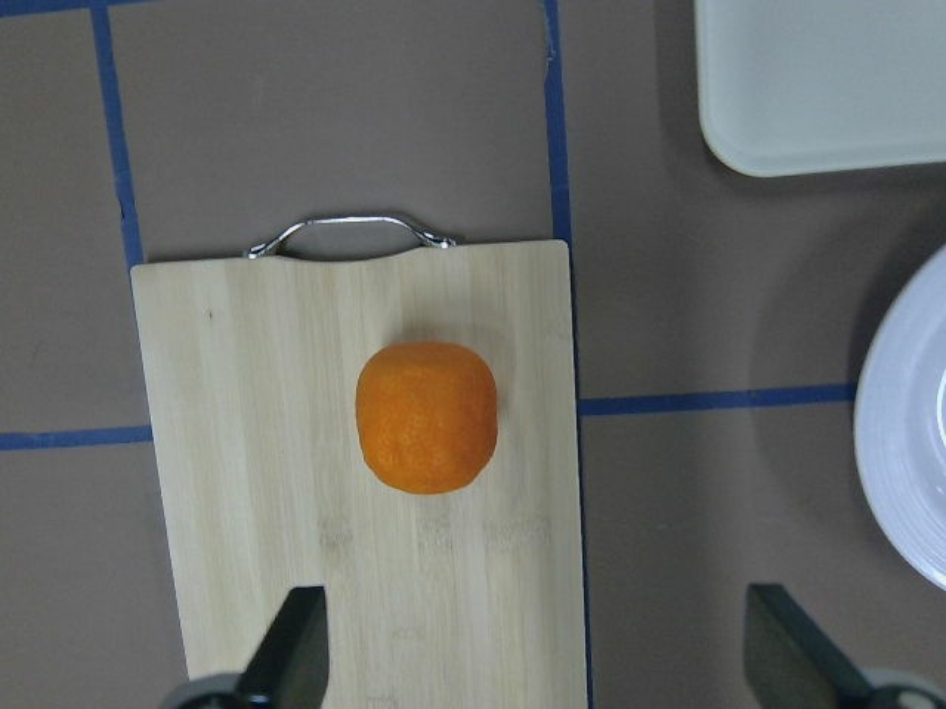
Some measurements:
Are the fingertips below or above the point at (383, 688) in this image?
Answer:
above
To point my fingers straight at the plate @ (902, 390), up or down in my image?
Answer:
up
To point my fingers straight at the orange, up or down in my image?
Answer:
up
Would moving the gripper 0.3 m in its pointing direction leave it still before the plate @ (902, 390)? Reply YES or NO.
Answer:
NO
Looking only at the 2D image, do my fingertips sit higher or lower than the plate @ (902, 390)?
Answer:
lower
